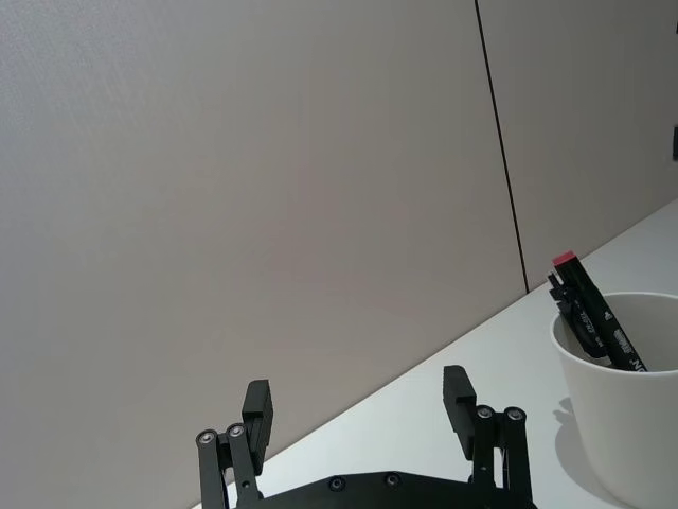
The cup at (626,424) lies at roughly 23 cm from the camera.
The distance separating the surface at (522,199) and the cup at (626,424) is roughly 33 cm.
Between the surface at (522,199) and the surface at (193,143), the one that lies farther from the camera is the surface at (522,199).
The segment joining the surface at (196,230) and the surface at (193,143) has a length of 7 cm.
